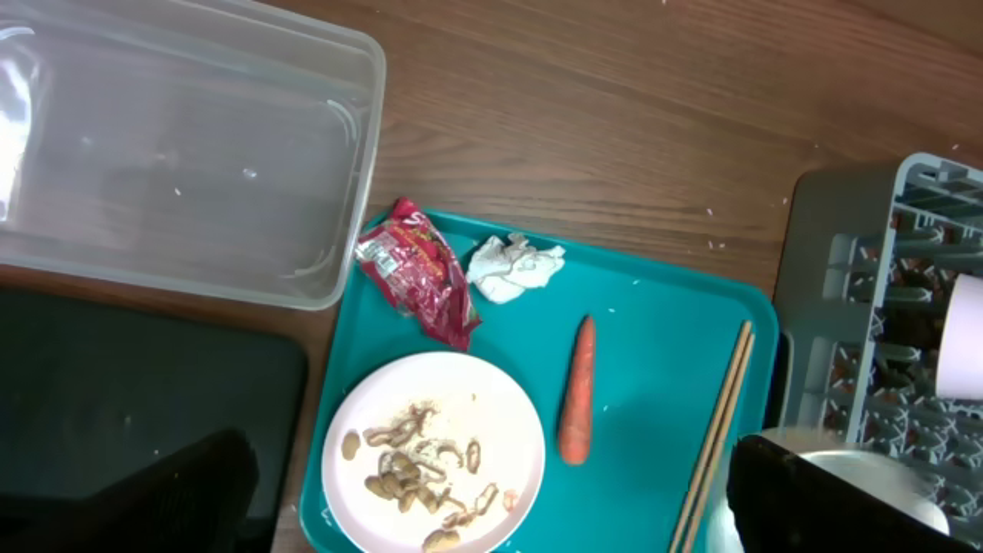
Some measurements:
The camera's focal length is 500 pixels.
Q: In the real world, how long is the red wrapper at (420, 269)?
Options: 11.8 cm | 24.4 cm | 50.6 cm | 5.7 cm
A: 11.8 cm
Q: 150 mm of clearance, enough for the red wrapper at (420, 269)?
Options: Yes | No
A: Yes
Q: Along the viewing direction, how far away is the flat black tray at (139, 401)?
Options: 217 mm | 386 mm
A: 386 mm
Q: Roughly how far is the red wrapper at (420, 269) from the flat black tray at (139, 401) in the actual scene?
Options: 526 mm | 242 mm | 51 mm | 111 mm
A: 242 mm
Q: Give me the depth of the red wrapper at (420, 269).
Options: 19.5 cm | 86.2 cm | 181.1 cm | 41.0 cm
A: 41.0 cm
